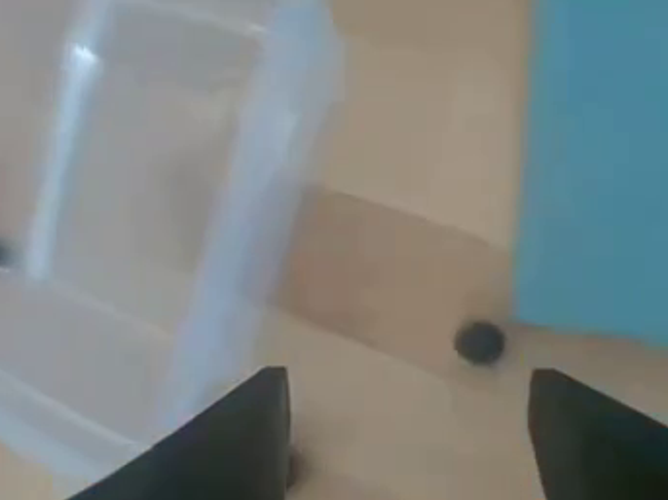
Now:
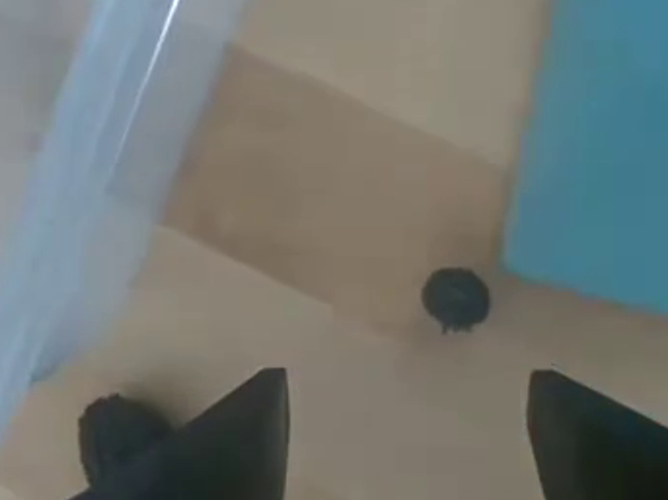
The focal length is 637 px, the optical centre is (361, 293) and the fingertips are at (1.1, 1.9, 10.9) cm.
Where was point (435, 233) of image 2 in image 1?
[460, 297]
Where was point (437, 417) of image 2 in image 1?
[475, 433]
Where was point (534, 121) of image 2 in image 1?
[522, 211]
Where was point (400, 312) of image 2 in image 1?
[440, 356]
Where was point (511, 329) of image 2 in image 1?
[523, 363]
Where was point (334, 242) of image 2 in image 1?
[389, 309]
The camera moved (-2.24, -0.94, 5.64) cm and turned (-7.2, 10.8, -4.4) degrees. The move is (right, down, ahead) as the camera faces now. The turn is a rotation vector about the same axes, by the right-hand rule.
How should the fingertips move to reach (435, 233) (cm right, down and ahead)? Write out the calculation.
In image 1: (460, 297)
Lens distortion: small
Without the rotation = (460, 297) rotated by (7.2, -10.8, 4.4) degrees = (342, 220)
Parallax in x = 342 − 435 = -93 px
Pixels from centre = 342 − 361 = -19 px
Depth = (focal length × move right − pixels from centre × move ahead) / parallax = (637 × (-2.24) − (-19) × 5.64) / (-93) = (-1426.88 − (-107.16)) / (-93) = -1319.72 / (-93) = 14.2 cm
Right of the camera = (x − centre x) × depth / focal length = (435 − 361) × 14.2 / 637 = 1.6 cm
Down from the camera = (y − centre y) × depth / focal length = (233 − 293) × 14.2 / 637 = -1.3 cm
From the fingertips = (right, down, depth) − fingertips = (1.6, -1.3, 14.2) − (1.1, 1.9, 10.9) = (0.5, -3.2, 3.3) cm
Between the fingers? no
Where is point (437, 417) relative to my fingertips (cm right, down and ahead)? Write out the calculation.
In image 1: (475, 433)
Lens distortion: small
Without the rotation = (475, 433) rotated by (7.2, -10.8, 4.4) degrees = (345, 353)
Parallax in x = 345 − 437 = -92 px
Pixels from centre = 345 − 361 = -16 px
Depth = (focal length × move right − pixels from centre × move ahead) / parallax = (637 × (-2.24) − (-16) × 5.64) / (-92) = (-1426.88 − (-90.24)) / (-92) = -1336.64 / (-92) = 14.5 cm
Right of the camera = (x − centre x) × depth / focal length = (437 − 361) × 14.5 / 637 = 1.7 cm
Down from the camera = (y − centre y) × depth / focal length = (417 − 293) × 14.5 / 637 = 2.8 cm
From the fingertips = (right, down, depth) − fingertips = (1.7, 2.8, 14.5) − (1.1, 1.9, 10.9) = (0.6, 0.9, 3.6) cm
Between the fingers? no
